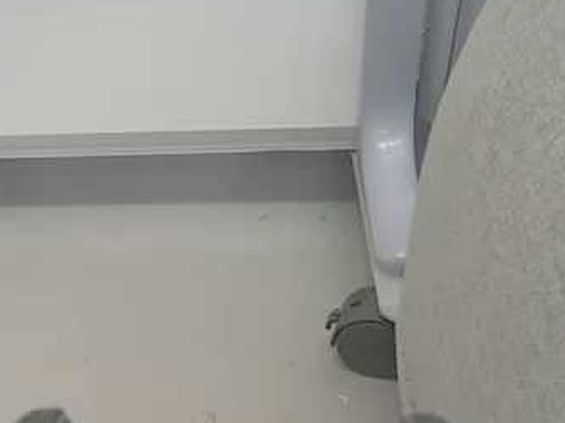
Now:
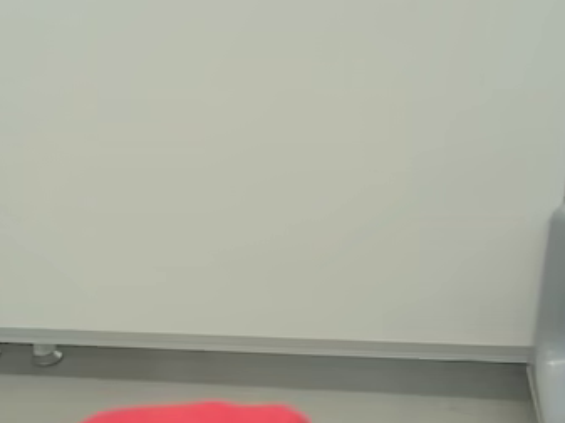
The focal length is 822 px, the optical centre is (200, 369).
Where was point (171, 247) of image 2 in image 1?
out of view
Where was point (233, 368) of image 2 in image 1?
out of view
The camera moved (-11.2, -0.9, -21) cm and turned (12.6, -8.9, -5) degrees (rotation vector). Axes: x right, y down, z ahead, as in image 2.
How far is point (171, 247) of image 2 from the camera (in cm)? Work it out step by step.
Match in image 1: out of view, so can't triangulate
Depth by eye ≈ 87.4 cm
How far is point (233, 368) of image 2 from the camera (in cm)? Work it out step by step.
Match in image 1: out of view, so can't triangulate
Depth by eye ≈ 99.5 cm
